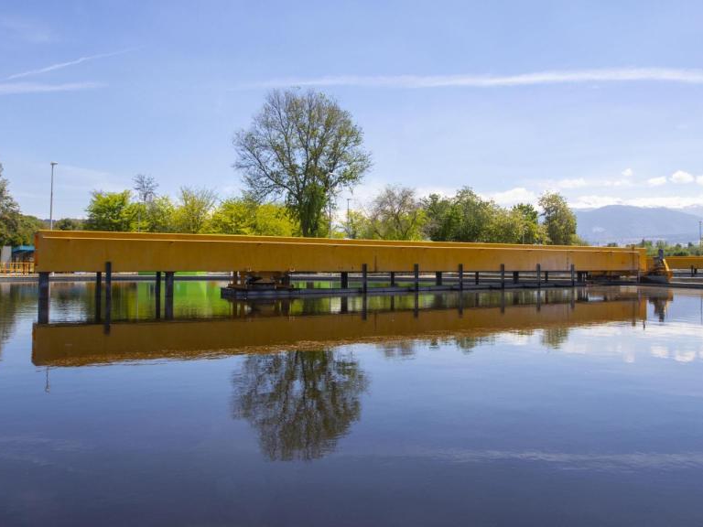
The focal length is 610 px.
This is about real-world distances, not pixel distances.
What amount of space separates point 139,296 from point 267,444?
2113 cm

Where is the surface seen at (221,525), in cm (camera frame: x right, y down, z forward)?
(-85, 171, 392)

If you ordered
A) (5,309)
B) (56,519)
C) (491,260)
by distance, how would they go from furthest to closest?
(491,260), (5,309), (56,519)

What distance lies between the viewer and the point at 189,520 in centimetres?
398

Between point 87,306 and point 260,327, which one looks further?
point 87,306

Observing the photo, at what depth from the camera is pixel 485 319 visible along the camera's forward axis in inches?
676

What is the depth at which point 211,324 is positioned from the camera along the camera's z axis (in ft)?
49.7

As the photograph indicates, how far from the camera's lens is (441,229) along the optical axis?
68.2 meters

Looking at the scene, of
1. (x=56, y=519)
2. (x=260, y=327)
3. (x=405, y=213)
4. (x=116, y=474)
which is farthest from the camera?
(x=405, y=213)

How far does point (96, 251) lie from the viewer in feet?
66.0

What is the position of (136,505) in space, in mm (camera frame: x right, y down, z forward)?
(-1498, 1691, 4157)

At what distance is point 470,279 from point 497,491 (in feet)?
147

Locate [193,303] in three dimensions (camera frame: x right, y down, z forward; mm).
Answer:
(-5776, 1457, 21902)

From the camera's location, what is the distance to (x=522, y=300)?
25309 mm

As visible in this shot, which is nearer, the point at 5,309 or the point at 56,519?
the point at 56,519

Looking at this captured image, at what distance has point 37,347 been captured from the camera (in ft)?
36.4

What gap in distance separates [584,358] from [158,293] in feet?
55.2

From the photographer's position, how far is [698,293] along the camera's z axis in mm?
31837

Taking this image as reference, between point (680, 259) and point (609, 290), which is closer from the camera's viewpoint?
point (609, 290)

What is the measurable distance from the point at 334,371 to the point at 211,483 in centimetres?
457

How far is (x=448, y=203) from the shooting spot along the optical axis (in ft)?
243

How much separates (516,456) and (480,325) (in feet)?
34.2

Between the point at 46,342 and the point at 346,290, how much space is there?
54.2 ft
